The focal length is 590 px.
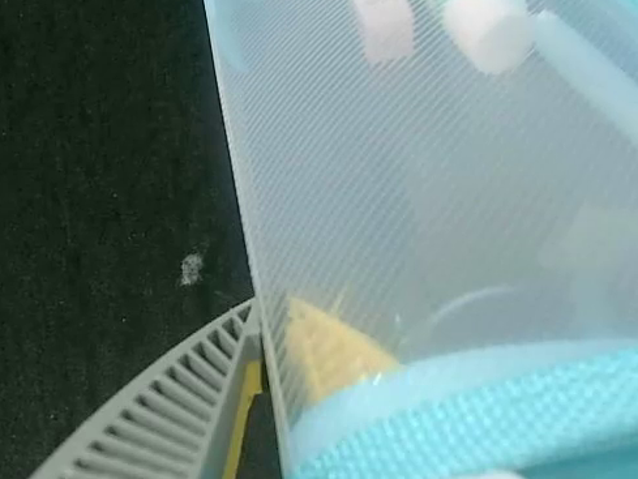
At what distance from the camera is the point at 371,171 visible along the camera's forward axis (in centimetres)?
18.3

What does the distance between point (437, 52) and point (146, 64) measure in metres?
0.144

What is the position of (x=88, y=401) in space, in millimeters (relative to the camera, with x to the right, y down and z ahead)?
(-101, 70, 263)

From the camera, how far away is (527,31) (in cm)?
19.8

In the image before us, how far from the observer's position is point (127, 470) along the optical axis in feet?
0.262

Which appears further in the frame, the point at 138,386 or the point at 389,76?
the point at 389,76

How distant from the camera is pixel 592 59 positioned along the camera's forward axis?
0.194 metres

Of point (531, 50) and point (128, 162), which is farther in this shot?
point (128, 162)

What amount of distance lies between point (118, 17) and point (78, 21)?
19 millimetres

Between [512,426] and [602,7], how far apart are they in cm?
16.8

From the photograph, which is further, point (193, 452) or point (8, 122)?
point (8, 122)

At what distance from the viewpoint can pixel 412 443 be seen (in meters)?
0.078

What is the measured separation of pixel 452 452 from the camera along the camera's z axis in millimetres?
76

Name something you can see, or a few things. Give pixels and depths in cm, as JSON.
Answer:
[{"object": "white-capped pen", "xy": [489, 22], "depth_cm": 20.0}, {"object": "pouch", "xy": [452, 213], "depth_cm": 17.6}]

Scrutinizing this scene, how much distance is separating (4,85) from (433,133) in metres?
0.211

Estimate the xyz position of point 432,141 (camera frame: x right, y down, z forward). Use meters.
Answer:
(0.036, -0.031, 0.186)

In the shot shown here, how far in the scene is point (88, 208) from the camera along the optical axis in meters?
0.272

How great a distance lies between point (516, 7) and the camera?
7.93 inches
